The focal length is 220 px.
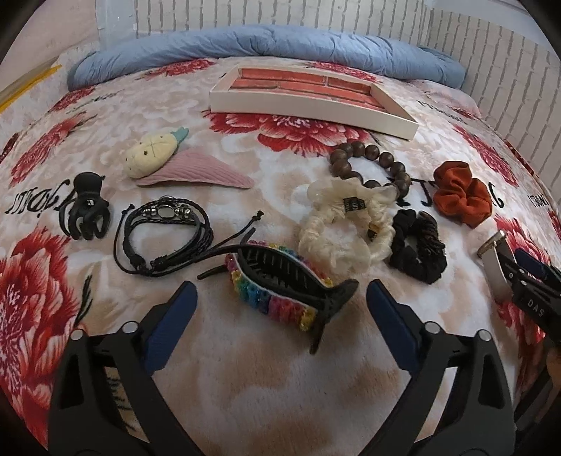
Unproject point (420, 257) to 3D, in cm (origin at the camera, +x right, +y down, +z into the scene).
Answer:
(10.3, 2.5, 13.3)

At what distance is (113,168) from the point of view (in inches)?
7.39

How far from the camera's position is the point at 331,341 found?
102mm

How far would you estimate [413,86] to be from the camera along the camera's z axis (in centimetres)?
70.4

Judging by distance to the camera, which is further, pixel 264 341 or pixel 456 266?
pixel 456 266

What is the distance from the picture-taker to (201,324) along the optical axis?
10.7cm

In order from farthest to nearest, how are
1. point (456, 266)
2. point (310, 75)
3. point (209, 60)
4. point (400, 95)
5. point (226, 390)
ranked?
point (209, 60) > point (400, 95) > point (310, 75) > point (456, 266) > point (226, 390)

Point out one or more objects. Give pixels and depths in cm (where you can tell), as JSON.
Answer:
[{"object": "empty white tray", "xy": [309, 109], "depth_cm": 27.2}, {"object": "black braided bracelet", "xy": [165, 235]}, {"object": "black scrunchie", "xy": [419, 246], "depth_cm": 13.6}, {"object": "cream scrunchie", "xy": [344, 225], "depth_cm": 16.2}, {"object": "black banana clip", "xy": [298, 277], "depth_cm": 10.9}, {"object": "rainbow crochet band", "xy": [267, 302]}]

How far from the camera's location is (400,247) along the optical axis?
0.13 meters

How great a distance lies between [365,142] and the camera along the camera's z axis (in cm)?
26.9

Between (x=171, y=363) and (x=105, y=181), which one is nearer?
(x=171, y=363)

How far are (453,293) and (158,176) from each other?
0.850ft

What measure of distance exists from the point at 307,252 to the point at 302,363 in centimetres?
6.3

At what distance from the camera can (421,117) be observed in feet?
1.29

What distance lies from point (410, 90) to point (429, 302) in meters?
0.90

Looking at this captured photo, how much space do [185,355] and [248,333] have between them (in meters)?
0.04

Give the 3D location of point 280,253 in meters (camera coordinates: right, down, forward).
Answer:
(0.000, 0.017, 0.118)

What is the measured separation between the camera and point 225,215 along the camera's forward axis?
0.532 ft
